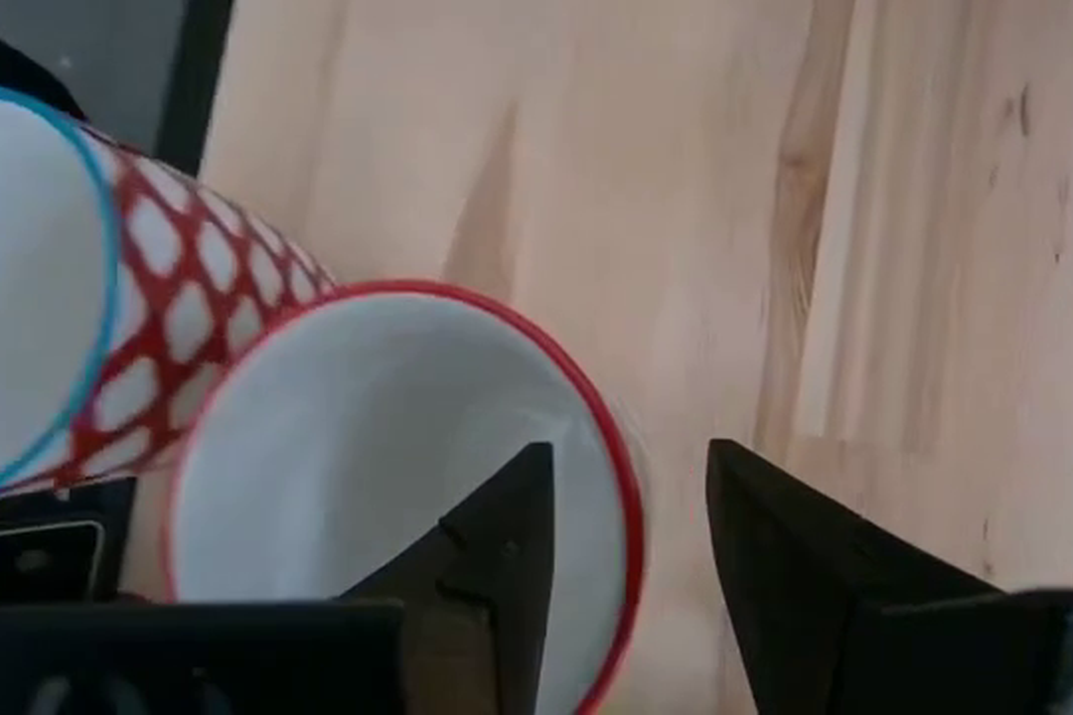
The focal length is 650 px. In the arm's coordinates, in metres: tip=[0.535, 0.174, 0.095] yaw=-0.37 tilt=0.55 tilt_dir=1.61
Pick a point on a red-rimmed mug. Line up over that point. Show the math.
Red-rimmed mug: pixel (392, 390)
Where the gripper would land: (637, 468)
Error right in the image ~ -0.052 m
Error up in the image ~ 0.015 m
Image right, in the arm's axes = (cos(yaw), sin(yaw)) = (cos(-0.37), sin(-0.37)) = (0.932, -0.362)
Image up, in the arm's axes = (-sin(yaw), cos(yaw)) = (0.362, 0.932)
Move = error right * image right + error up * image up = -0.052 * (0.932, -0.362) + 0.015 * (0.362, 0.932) = (-0.043, 0.033) m
Target = tip + move = (0.535, 0.174) + (-0.043, 0.033) = (0.492, 0.207) m
Length of the move = sqrt((-0.043)**2 + 0.033**2) = 0.054 m
Lined up to begin with (within 0.02 m)? 0.054 >= 0.02, so no
